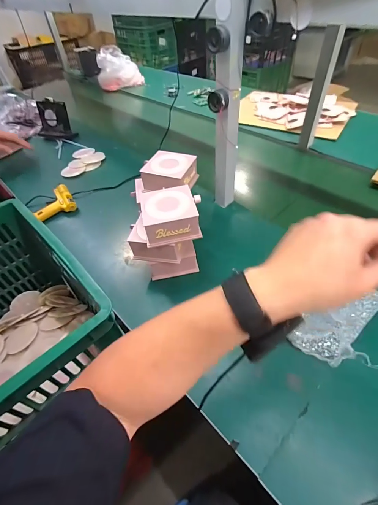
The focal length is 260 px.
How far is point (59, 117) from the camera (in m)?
1.044
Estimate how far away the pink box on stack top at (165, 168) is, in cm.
60.9
